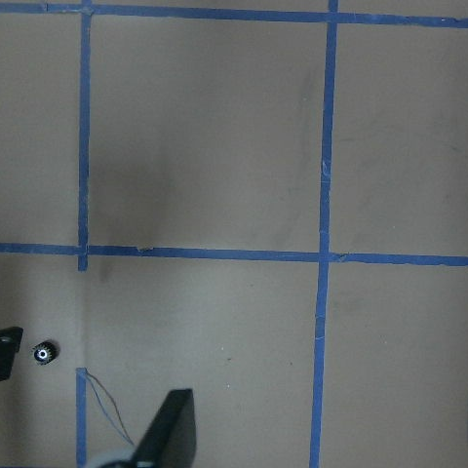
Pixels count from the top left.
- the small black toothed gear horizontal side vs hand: left
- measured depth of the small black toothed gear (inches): 18.1
